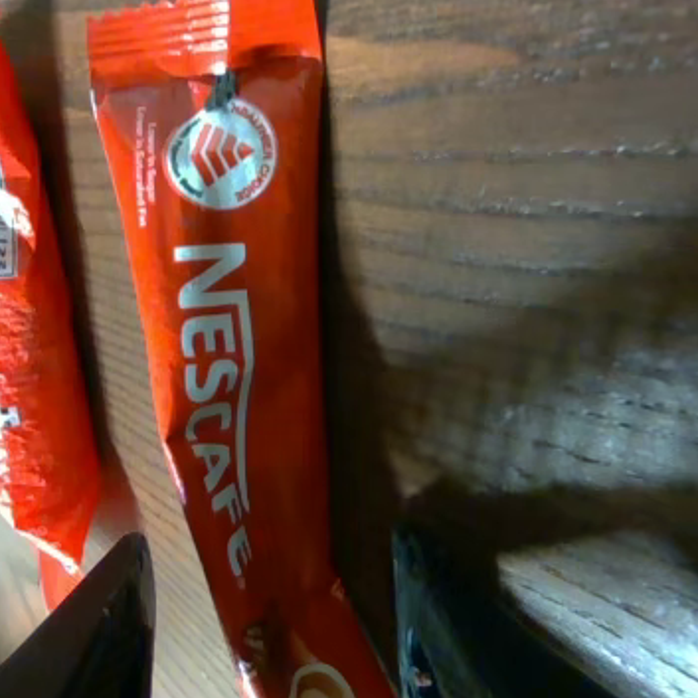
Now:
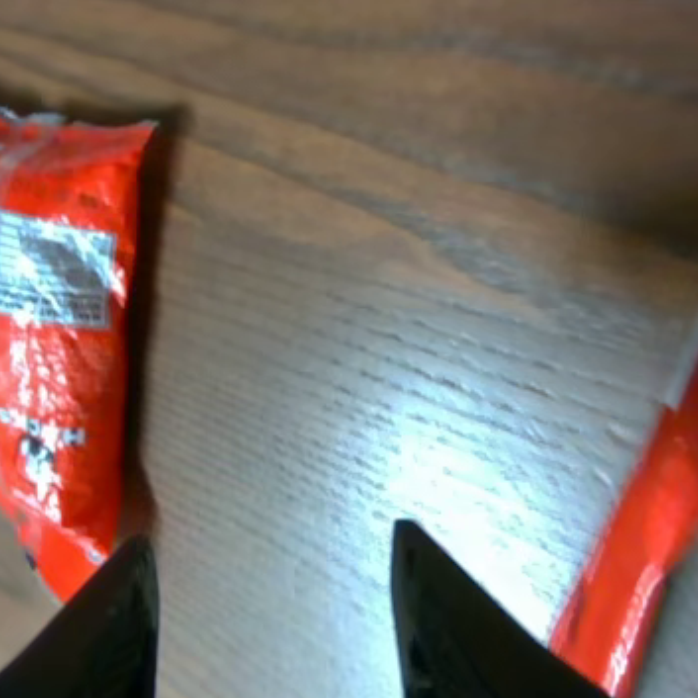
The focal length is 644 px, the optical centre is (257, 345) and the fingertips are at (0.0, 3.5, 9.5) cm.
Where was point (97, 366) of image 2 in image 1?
[14, 326]
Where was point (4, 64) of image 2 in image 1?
out of view
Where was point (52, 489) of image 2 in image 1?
out of view
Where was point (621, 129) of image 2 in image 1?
out of view
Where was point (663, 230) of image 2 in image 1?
out of view
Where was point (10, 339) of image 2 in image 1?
out of view
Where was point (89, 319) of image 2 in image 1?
out of view
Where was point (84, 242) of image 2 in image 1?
out of view
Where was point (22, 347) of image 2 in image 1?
out of view
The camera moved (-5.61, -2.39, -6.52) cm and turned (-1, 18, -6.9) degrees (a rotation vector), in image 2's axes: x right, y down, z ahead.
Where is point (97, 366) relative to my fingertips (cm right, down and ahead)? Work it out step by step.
Match in image 1: (14, 326)
Lens distortion: small
With the camera's turn undone = (14, 326) rotated by (1, -18, 6.9) degrees = (-252, 261)
Disparity in x = -252 - 97 = -349 px
Pixels from centre = -252 - 257 = -509 px
Depth = (focal length * move right - pixels from centre * move ahead) / disparity = (644 * (-5.61) - (-509) * (-6.52)) / (-349) = (-3612.84 - 3318.68) / (-349) = -6931.52 / (-349) = 19.9 cm
Right of the camera = (x - centre x) * depth / focal length = (97 - 257) * 19.9 / 644 = -4.9 cm
Down from the camera = (y - centre y) * depth / focal length = (366 - 345) * 19.9 / 644 = 0.6 cm
Offset = (right, down, depth) - fingertips = (-4.9, 0.6, 19.9) - (0.0, 3.5, 9.5) = (-4.9, -2.9, 10.4) cm
Between the fingers? no
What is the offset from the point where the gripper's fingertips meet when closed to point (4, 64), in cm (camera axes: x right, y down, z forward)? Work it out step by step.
Match in image 1: out of view, so can't triangulate
Depth by eye ~ 22.9 cm
Right of the camera = (x - centre x) * depth / focal length = (4 - 257) * 22.9 / 644 = -9.0 cm
Down from the camera = (y - centre y) * depth / focal length = (64 - 345) * 22.9 / 644 = -10.0 cm
Offset = (right, down, depth) - fingertips = (-9.0, -10.0, 22.9) - (0.0, 3.5, 9.5) = (-9.0, -13.5, 13.4) cm
Between the fingers? no
